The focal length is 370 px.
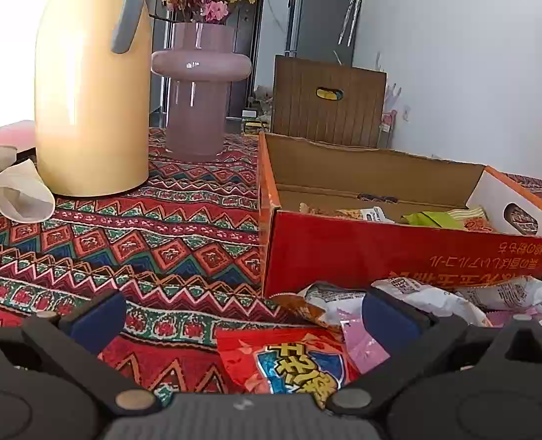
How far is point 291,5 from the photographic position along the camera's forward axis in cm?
286.7

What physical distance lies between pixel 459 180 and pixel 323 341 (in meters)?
0.379

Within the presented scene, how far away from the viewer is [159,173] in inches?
18.03

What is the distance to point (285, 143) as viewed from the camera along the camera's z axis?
43.4 centimetres

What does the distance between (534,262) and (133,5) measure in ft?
1.388

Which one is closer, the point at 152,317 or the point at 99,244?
the point at 152,317

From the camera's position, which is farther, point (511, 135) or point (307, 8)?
point (307, 8)

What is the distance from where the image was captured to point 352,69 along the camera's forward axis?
119.7 centimetres

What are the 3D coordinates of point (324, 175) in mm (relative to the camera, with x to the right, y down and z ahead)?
(66, -54, 455)

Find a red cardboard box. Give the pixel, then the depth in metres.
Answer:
(398, 255), 0.243 metres

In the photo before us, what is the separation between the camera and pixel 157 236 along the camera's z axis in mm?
316

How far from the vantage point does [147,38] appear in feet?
1.145

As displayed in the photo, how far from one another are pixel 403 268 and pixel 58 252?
0.869 ft

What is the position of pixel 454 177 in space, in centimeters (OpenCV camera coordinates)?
(25.4, -5.5, 46.4)

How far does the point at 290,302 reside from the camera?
22.8cm

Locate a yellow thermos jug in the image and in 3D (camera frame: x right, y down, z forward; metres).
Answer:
[91,79], at (-0.175, -0.137, 0.314)

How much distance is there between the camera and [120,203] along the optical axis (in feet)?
1.201

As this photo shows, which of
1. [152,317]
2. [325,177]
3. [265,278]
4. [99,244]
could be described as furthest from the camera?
[325,177]

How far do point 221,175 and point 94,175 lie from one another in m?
0.175

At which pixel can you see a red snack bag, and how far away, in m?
(289,362), 0.168 m
